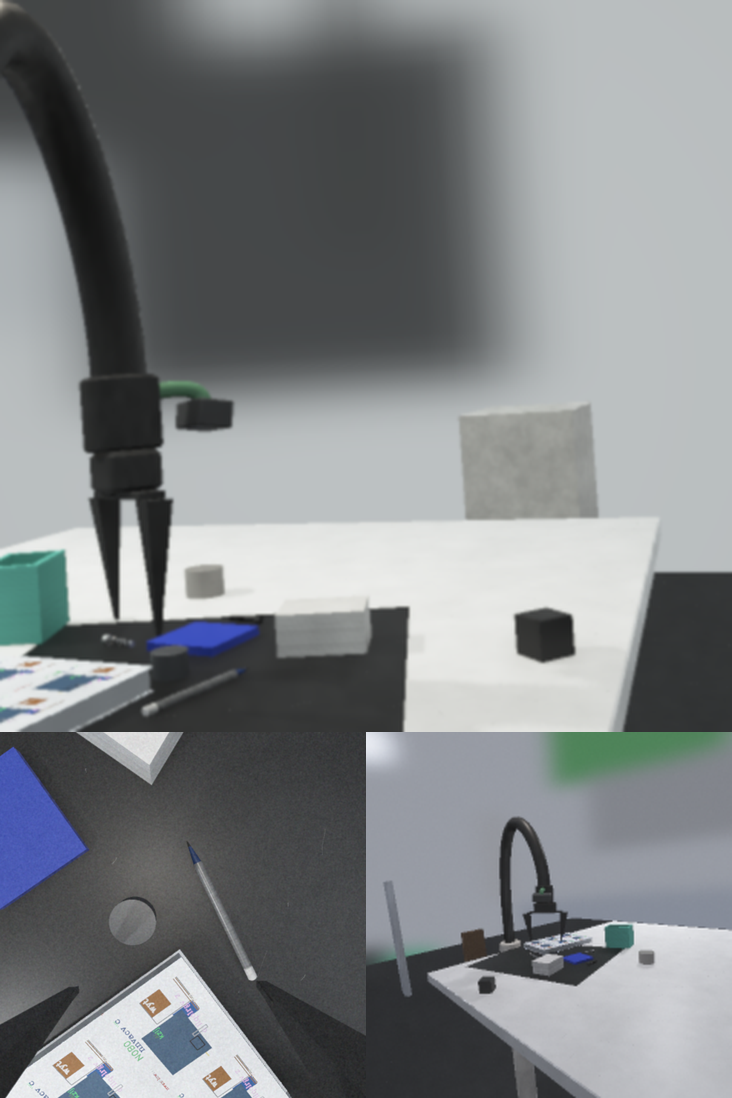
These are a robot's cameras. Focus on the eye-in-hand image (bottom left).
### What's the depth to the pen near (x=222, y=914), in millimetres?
202mm

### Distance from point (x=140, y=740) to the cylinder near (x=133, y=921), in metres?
0.106m

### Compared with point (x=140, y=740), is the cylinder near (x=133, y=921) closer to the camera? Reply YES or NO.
NO

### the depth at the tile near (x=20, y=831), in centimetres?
18.1cm

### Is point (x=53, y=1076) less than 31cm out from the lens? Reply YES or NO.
YES

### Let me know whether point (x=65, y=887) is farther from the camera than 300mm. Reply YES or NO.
NO

